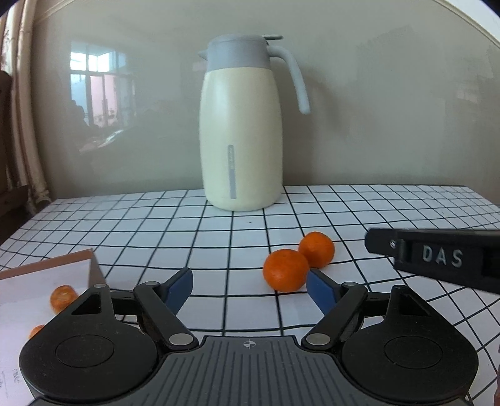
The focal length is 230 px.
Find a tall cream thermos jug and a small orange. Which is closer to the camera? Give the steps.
Tall cream thermos jug: at (240, 111), depth ≈ 29.4 cm
Small orange: at (285, 268), depth ≈ 19.5 cm
Comparison: 19.5 < 29.4
Closer to the camera: small orange
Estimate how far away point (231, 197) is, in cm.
34.3
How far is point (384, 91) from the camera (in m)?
0.392
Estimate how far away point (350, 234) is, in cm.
29.1
